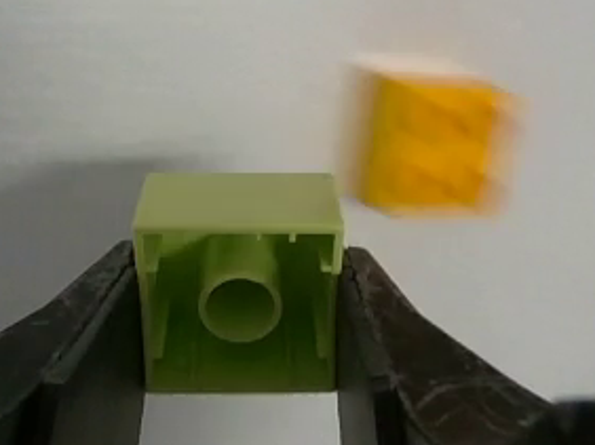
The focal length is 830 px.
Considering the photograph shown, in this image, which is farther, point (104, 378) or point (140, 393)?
point (140, 393)

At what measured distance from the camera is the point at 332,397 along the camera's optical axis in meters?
0.23

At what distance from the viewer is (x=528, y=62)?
0.22 m

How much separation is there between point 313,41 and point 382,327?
10.6 centimetres

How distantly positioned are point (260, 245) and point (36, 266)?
0.242 ft

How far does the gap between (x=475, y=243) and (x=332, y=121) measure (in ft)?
0.20

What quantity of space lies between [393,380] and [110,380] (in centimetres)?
4.0

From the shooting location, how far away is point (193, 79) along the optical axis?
18.2 cm

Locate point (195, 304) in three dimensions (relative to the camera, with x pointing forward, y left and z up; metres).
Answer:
(0.136, 0.017, -0.013)

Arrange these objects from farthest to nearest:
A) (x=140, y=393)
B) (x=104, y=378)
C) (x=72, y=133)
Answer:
(x=72, y=133)
(x=140, y=393)
(x=104, y=378)

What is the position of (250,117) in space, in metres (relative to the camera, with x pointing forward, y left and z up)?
(0.192, 0.011, 0.025)

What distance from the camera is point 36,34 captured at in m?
0.17

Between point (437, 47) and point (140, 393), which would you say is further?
point (437, 47)

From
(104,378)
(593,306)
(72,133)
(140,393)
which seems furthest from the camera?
(593,306)

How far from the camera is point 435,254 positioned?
23.0 cm

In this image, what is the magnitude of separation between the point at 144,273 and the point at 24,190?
0.203 ft

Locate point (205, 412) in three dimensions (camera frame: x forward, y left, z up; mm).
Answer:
(213, 23, -48)

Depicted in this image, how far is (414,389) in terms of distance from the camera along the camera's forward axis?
0.08 metres

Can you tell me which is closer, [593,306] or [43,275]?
[43,275]

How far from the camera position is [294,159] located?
20.0 cm

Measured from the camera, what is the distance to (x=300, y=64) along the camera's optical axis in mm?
193

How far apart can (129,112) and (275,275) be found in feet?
0.22

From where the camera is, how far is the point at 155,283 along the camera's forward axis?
0.13 meters
